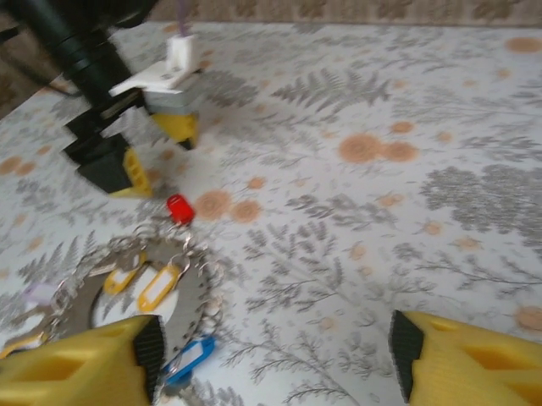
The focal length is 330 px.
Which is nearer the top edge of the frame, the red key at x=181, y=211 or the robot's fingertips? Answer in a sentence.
The red key at x=181, y=211 is nearer the top of the frame than the robot's fingertips.
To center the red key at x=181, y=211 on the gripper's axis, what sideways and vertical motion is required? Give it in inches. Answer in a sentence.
Aligning the claw with the red key at x=181, y=211 in the gripper's frame takes 3.7in to the left and 3.2in down.
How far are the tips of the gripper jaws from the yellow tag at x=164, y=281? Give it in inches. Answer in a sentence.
The yellow tag at x=164, y=281 is located 9.5in from the end effector's fingertips.
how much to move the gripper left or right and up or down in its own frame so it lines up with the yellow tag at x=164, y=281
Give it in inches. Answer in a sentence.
The alignment correction needed for the yellow tag at x=164, y=281 in the end effector's frame is 4.0in to the left and 4.9in down.
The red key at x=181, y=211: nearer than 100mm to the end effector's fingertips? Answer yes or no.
no
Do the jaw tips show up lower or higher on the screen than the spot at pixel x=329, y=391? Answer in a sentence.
In the shot, the jaw tips appear higher than the spot at pixel x=329, y=391.
